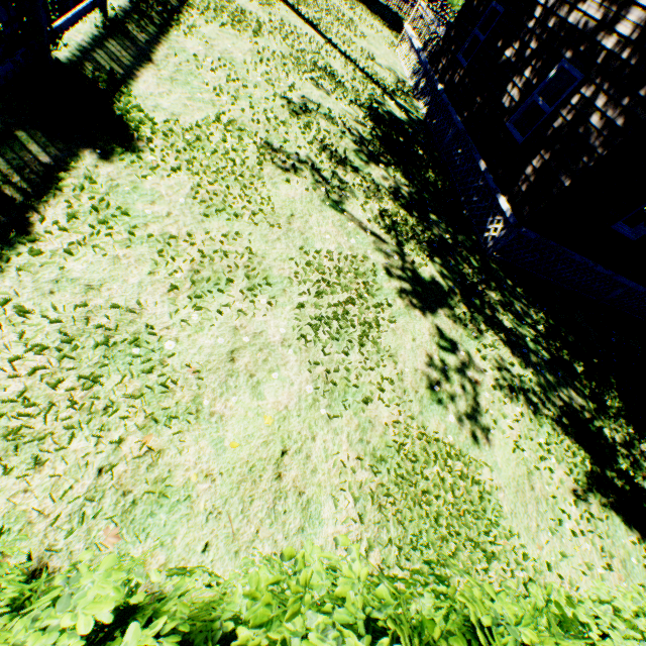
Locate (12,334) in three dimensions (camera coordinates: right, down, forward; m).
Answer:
(-2.86, 0.11, 2.97)

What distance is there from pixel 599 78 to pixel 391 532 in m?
9.42

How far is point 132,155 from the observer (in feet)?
15.7

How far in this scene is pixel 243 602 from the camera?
1340 millimetres

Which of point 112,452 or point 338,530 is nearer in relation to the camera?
point 112,452

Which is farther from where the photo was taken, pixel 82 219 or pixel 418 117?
pixel 418 117

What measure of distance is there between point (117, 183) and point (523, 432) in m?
7.30

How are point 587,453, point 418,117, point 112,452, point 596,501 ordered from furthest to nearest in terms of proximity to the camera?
point 418,117
point 587,453
point 596,501
point 112,452

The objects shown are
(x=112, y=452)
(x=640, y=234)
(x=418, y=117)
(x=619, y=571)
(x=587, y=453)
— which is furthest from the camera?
(x=418, y=117)

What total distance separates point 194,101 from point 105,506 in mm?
6851

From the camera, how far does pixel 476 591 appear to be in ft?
4.71

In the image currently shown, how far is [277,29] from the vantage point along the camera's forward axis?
34.2 ft

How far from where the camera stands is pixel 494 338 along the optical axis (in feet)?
21.5

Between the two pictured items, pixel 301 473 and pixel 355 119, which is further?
pixel 355 119

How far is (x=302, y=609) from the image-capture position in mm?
1249

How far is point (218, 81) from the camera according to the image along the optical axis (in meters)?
7.07

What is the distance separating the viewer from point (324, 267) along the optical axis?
5273 millimetres

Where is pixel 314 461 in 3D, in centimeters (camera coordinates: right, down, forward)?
(-10, 155, 360)

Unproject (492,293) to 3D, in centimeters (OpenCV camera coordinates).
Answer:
(395, -70, 755)

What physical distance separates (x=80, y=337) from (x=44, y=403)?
66 centimetres

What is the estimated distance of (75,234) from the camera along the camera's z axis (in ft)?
12.3

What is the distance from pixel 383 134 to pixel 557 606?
35.5ft

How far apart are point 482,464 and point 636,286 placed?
29.5 feet
